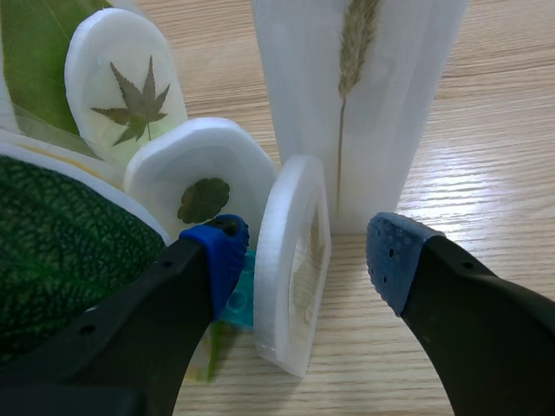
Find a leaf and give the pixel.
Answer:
[311,261]

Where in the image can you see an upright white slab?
[283, 286]

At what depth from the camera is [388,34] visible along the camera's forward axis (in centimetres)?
7.8

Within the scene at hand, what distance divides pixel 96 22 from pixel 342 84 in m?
0.100

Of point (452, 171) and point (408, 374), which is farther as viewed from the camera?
point (452, 171)

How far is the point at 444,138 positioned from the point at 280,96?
0.135 metres

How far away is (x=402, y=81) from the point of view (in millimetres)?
88

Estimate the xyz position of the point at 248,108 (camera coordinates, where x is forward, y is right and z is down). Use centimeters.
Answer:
(22.5, -2.1, -7.1)

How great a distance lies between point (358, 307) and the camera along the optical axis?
0.155m

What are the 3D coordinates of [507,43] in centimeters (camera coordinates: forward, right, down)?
(22.1, 14.9, -11.3)

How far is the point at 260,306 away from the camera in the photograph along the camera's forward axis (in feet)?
0.313

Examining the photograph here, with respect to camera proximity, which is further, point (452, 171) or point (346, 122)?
point (452, 171)

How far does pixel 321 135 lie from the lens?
10.8 centimetres

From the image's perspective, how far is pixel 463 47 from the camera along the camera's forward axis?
22.5 centimetres

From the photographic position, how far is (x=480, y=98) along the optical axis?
20.3 centimetres

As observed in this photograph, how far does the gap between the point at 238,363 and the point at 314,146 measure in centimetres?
10.1

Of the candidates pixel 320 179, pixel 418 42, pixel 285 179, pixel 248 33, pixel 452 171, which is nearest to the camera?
pixel 418 42

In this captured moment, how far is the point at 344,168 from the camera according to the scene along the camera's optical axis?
0.122 metres

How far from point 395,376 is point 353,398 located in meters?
0.019
